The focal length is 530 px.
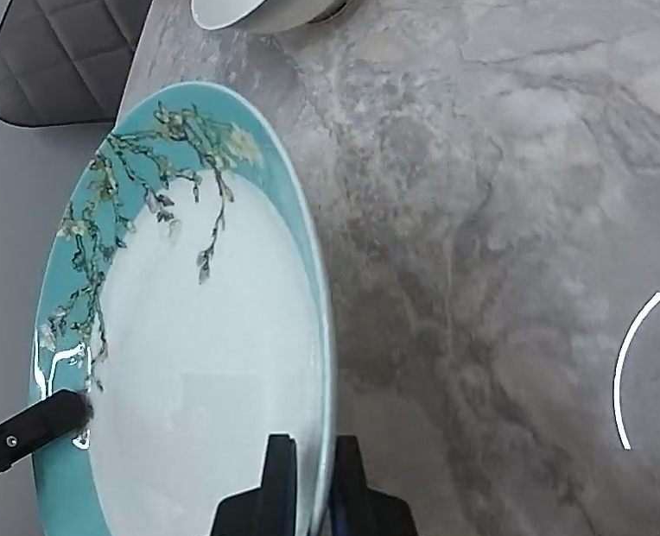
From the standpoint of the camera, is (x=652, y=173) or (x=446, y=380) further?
(x=446, y=380)

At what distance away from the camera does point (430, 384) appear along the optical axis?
0.684 ft

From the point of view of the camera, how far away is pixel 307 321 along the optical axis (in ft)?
0.49

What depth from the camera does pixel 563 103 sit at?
0.19m

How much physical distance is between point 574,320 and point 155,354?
161 mm

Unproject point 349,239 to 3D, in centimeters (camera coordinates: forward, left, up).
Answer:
(25.4, -0.9, 1.4)

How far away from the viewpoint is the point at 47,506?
0.20 m

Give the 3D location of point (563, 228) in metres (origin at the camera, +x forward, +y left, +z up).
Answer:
(0.182, -0.086, 0.016)

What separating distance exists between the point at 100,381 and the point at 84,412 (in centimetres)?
1.7

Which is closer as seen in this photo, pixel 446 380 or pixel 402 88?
pixel 446 380

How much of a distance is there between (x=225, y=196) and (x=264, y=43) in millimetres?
197

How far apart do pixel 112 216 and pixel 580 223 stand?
0.664 ft

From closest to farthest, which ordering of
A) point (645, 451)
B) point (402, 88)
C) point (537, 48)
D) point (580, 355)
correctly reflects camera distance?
point (645, 451), point (580, 355), point (537, 48), point (402, 88)

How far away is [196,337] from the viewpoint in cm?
18.7

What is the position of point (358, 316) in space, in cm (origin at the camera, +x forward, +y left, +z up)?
(24.1, -1.3, -2.2)

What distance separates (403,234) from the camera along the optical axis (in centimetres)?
23.1

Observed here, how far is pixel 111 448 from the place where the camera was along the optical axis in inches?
8.38

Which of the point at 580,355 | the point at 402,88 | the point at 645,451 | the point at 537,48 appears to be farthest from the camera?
the point at 402,88

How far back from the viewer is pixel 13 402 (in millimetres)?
823

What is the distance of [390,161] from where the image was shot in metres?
0.24

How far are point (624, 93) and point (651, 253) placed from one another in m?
0.06

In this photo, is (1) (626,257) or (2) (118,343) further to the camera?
(2) (118,343)

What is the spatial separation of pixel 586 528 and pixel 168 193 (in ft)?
0.68
